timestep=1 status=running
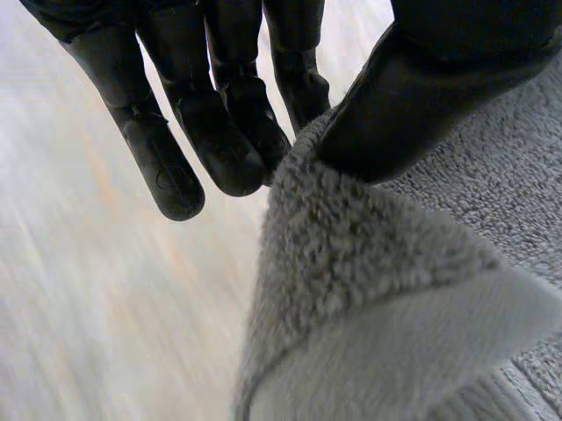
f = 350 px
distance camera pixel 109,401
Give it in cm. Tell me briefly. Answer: 41.3 cm.
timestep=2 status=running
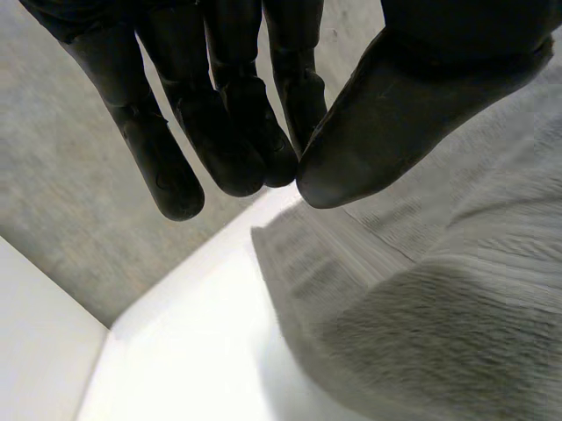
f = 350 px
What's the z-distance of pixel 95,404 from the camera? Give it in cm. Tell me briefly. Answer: Around 39.4 cm.
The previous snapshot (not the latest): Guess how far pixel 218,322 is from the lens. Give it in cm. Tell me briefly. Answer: 45.8 cm.
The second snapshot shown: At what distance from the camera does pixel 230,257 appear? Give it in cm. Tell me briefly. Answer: About 50.4 cm.
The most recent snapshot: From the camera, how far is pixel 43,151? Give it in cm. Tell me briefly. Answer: 53.6 cm, roughly.
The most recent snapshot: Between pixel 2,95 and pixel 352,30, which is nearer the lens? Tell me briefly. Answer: Pixel 2,95 is nearer the lens.
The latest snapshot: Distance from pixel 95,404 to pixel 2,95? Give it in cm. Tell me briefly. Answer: Somewhere around 45.9 cm.
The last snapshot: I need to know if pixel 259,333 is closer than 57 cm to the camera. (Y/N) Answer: Y
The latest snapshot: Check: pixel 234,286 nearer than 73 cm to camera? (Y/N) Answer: Y
